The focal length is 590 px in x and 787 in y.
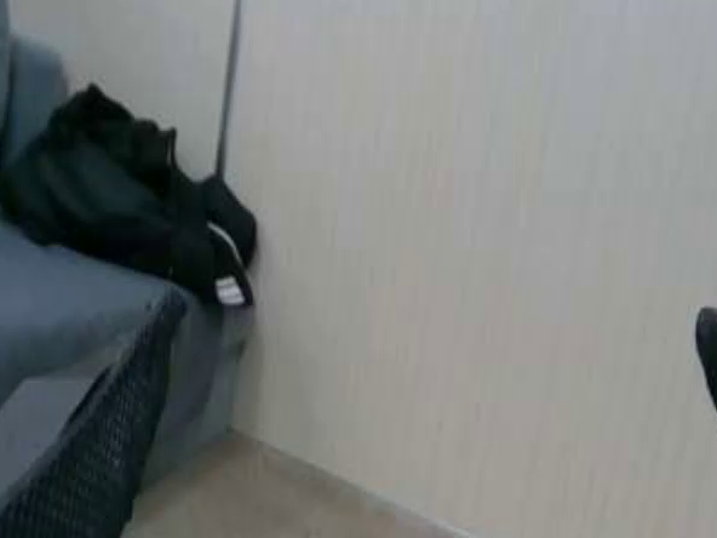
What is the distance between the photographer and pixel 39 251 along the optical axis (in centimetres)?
106.2

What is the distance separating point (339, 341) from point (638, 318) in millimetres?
587

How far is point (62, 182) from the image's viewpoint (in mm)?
1158

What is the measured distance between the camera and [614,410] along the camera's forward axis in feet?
3.470

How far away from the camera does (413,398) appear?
1201 millimetres

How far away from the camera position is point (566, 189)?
1.076m

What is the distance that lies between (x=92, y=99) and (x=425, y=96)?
68.4cm

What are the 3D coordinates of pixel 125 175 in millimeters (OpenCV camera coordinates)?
(-438, -130, 1174)

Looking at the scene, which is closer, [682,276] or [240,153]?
[682,276]

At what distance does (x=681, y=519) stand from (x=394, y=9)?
89.6cm

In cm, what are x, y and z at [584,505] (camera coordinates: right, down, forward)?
(43.2, 33.9, 108.2)

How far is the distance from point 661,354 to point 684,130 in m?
0.295

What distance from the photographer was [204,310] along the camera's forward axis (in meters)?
1.110

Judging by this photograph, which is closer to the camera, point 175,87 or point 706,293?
point 706,293

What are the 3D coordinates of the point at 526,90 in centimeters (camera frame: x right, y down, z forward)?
(31.0, -24.4, 109.6)

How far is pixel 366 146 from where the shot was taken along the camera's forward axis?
1212 mm

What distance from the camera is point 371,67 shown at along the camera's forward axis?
3.941 feet

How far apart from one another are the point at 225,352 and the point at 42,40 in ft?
2.444

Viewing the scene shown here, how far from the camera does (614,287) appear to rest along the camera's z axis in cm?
105.1

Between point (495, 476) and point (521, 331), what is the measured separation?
8.83 inches
